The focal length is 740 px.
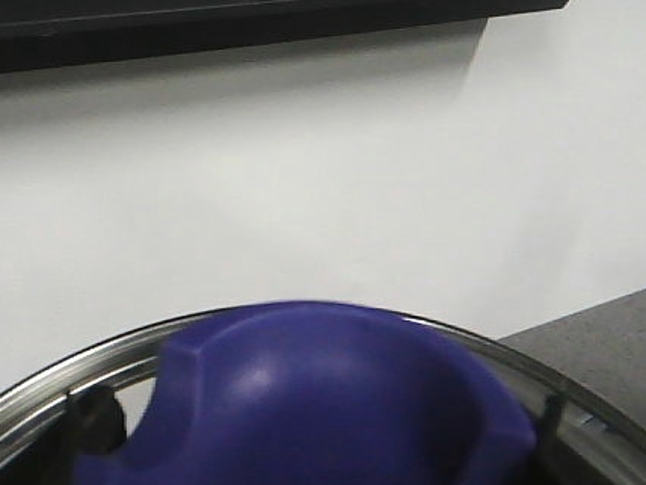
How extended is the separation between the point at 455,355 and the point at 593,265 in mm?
633

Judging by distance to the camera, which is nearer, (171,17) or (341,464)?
(341,464)

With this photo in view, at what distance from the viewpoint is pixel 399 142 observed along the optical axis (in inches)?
20.89

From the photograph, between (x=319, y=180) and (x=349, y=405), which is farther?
(x=319, y=180)

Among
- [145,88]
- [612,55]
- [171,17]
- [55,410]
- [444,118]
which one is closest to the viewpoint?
[55,410]

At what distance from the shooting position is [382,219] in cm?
55.1

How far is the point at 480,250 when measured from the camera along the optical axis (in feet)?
2.02

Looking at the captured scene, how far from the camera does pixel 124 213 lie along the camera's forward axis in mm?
447

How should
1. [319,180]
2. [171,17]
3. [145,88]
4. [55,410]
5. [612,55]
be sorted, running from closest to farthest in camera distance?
[55,410]
[171,17]
[145,88]
[319,180]
[612,55]

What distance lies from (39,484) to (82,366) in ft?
0.28

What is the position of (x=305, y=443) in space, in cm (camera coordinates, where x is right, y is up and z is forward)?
(-0.3, -2.9, 10.7)

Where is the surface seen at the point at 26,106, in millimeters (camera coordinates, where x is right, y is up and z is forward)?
(-159, 73, 396)

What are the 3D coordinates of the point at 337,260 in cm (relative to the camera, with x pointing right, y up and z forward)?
(1.1, -1.3, 54.6)

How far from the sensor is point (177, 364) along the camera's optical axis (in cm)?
10.6

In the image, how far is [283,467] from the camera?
104mm

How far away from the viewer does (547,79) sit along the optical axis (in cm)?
57.6

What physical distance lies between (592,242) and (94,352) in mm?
591

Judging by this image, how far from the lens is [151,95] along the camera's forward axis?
428mm

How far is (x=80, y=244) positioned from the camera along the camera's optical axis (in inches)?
17.38

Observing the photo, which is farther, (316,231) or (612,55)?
(612,55)

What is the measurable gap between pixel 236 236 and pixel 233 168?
0.158ft

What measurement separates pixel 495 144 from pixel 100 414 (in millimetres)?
505

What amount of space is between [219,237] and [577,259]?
1.178ft
